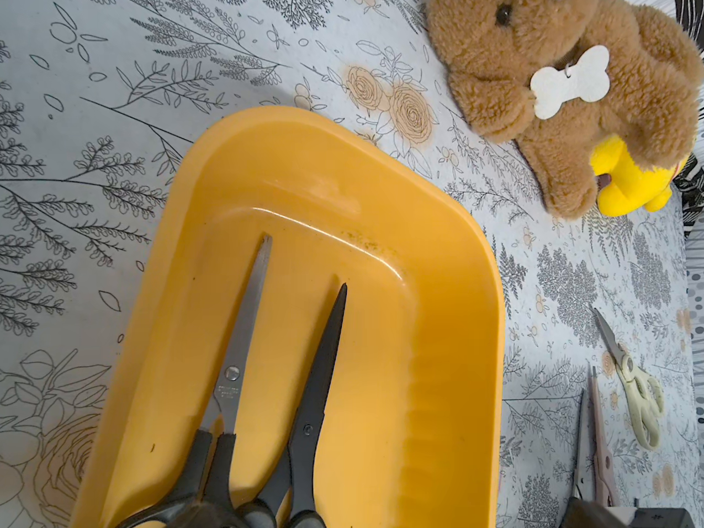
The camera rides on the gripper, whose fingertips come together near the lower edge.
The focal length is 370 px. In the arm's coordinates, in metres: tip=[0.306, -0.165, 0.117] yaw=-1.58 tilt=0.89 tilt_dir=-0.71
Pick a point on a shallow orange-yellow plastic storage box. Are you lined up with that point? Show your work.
Shallow orange-yellow plastic storage box: pixel (278, 173)
Spot straight below the gripper: (248, 455)
Gap right in the picture: about -0.002 m
Gap up in the picture: about 0.120 m
Picture right, in the arm's axes = (cos(yaw), sin(yaw)) = (cos(-1.58), sin(-1.58)) = (-0.009, -1.000)
Picture up, in the arm's axes = (-sin(yaw), cos(yaw)) = (1.000, -0.009)
Move = gap right * picture right + gap up * picture up = -0.002 * (-0.009, -1.000) + 0.120 * (1.000, -0.009) = (0.120, 0.001) m
Target = tip + move = (0.306, -0.165) + (0.120, 0.001) = (0.426, -0.164) m
Length of the move = sqrt(0.120^2 + 0.001^2) = 0.120 m
Lined up (within 0.02 m)? 0.120 >= 0.02, so no
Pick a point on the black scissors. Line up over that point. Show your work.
Black scissors: pixel (222, 406)
Spot straight below the gripper: (248, 455)
Gap right in the picture: about -0.014 m
Gap up in the picture: about 0.022 m
Picture right, in the arm's axes = (cos(yaw), sin(yaw)) = (cos(-1.58), sin(-1.58)) = (-0.009, -1.000)
Picture up, in the arm's axes = (-sin(yaw), cos(yaw)) = (1.000, -0.009)
Move = gap right * picture right + gap up * picture up = -0.014 * (-0.009, -1.000) + 0.022 * (1.000, -0.009) = (0.022, 0.014) m
Target = tip + move = (0.306, -0.165) + (0.022, 0.014) = (0.328, -0.151) m
Length of the move = sqrt(0.022^2 + 0.014^2) = 0.026 m
Lined up already (within 0.02 m)? 0.026 >= 0.02, so no
